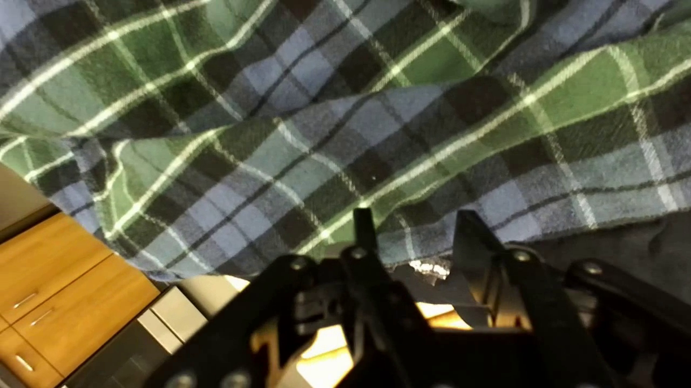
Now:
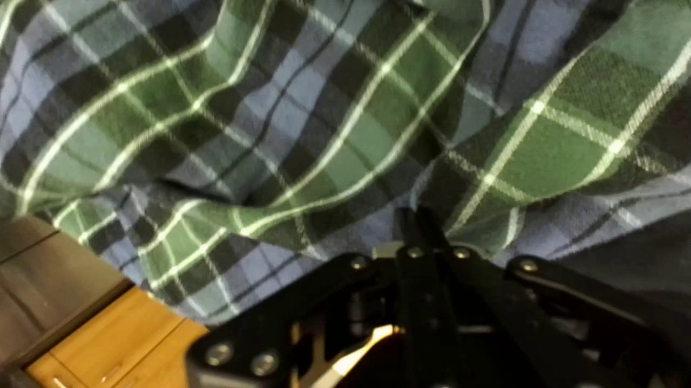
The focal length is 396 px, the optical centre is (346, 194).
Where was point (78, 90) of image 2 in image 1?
[62, 29]
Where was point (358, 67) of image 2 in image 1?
[369, 63]
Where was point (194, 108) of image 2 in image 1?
[187, 68]
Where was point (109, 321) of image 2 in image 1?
[28, 246]
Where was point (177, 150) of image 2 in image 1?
[166, 116]
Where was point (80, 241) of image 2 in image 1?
[26, 179]
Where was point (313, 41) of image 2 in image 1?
[325, 23]
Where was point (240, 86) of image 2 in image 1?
[239, 52]
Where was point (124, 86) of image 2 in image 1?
[116, 34]
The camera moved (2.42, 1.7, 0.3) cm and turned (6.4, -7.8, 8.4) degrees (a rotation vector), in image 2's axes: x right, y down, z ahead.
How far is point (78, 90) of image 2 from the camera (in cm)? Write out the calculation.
Match in image 1: (62, 29)
Lens distortion: small
With the camera's turn undone = (62, 29) rotated by (-6.4, 7.8, -8.4) degrees = (129, 124)
Disparity in x = 129 - 78 = 51 px
Pixels from centre = 129 - 346 = -217 px
Depth = (focal length · move right - pixels from centre · move ahead) / disparity = (396 · 2.42 - (-217) · 0.3) / 51 = (958.32 - (-65.1)) / 51 = 1023.42 / 51 = 20.1 cm
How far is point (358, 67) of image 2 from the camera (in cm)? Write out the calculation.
Match in image 1: (369, 63)
Lens distortion: small
With the camera's turn undone = (369, 63) rotated by (-6.4, 7.8, -8.4) degrees = (406, 103)
Disparity in x = 406 - 358 = 48 px
Pixels from centre = 406 - 346 = 60 px
Depth = (focal length · move right - pixels from centre · move ahead) / disparity = (396 · 2.42 - 60 · 0.3) / 48 = (958.32 - 18) / 48 = 940.32 / 48 = 19.6 cm
